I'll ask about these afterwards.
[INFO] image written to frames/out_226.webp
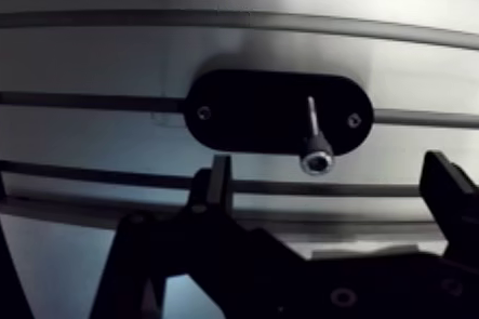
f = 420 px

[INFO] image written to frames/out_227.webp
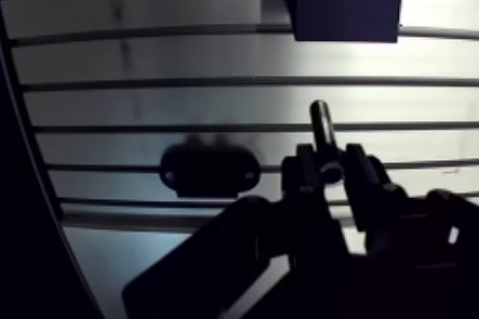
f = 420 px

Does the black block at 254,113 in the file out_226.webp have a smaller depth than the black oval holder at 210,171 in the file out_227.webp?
yep
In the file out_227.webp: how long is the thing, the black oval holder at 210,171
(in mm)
104 millimeters
